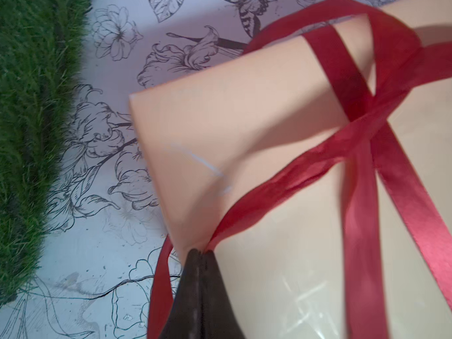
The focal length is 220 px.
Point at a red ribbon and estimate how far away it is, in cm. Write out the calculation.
Position in the image: (370, 146)
Endpoints: (345, 302), (398, 20)
Apparent size = √((398 − 345)² + (302 − 20)²) = 287 px
Physical size ≈ 14.6 cm
Depth = focal length × physical size ÷ apparent size = 220 × 14.6 ÷ 287 = 11.2 cm
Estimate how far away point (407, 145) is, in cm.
11.7
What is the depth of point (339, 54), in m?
0.13
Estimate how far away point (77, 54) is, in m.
0.24
